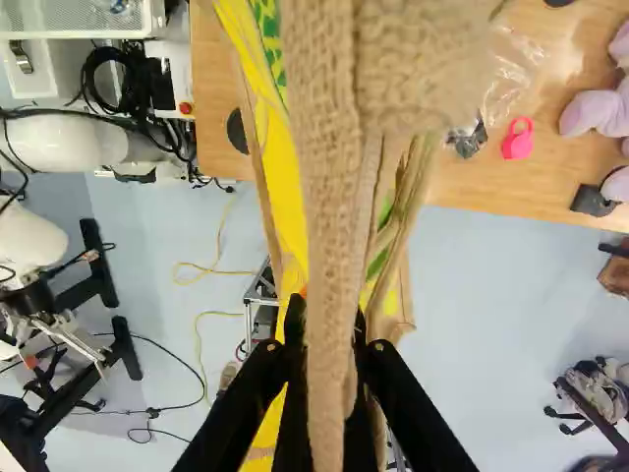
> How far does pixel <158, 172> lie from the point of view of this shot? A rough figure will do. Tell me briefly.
Roughly 0.7 m.
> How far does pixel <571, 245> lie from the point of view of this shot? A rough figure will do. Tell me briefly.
Roughly 1.3 m.
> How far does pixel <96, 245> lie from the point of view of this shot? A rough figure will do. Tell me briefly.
Roughly 1.3 m.
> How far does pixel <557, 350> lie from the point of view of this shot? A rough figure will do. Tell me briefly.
Roughly 1.6 m.
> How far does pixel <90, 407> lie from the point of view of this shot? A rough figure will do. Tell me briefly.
Roughly 1.8 m.
